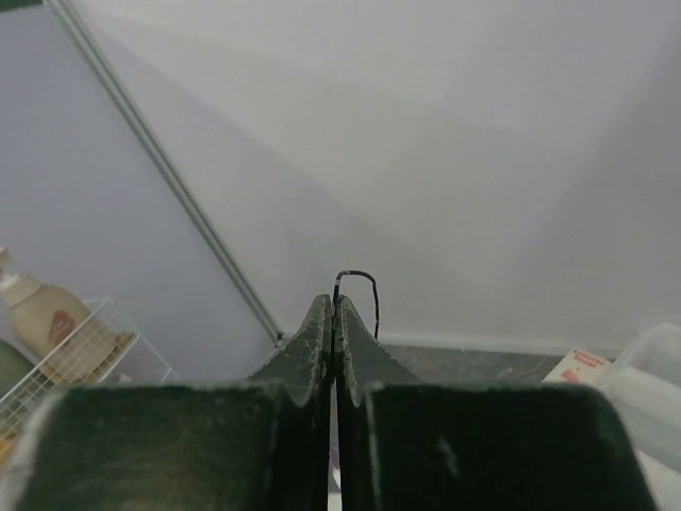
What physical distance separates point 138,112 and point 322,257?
1.742ft

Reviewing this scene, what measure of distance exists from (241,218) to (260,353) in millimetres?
404

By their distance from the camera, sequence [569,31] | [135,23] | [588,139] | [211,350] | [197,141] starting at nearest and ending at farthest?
1. [569,31]
2. [588,139]
3. [135,23]
4. [197,141]
5. [211,350]

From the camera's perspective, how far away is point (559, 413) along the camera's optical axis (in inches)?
1.29

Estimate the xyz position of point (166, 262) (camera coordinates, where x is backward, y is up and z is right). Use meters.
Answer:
(-0.981, -0.015, -0.407)

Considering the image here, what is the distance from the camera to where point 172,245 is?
3.278 ft

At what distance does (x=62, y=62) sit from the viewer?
2.725 feet

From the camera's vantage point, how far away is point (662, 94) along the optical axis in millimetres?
514

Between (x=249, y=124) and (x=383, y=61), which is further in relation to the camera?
(x=249, y=124)

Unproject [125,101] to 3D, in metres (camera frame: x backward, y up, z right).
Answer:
(-0.911, 0.341, -0.472)

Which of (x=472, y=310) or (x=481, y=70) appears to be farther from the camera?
(x=472, y=310)

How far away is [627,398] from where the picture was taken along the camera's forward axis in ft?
2.149

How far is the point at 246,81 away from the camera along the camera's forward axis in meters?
0.766

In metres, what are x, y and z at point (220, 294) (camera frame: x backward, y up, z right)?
(-1.100, -0.101, -0.312)

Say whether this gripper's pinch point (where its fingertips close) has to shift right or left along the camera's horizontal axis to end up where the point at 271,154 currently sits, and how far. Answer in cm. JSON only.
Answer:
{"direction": "left", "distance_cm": 13.4}

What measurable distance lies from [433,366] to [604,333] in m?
0.330

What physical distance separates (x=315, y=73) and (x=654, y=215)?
1.861ft

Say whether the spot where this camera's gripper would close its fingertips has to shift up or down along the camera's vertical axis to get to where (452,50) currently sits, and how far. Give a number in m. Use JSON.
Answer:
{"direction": "up", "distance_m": 0.311}

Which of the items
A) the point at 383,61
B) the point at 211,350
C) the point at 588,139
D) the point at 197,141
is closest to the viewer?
the point at 588,139

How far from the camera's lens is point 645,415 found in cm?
64.0

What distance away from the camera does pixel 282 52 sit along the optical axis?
2.299 feet

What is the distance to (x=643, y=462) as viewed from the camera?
528mm

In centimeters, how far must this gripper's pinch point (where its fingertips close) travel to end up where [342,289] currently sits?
85.6

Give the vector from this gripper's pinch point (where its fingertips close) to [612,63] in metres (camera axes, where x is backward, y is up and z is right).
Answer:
(-0.368, 0.261, 0.346)

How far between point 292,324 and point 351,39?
0.776 m

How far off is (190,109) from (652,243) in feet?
2.858
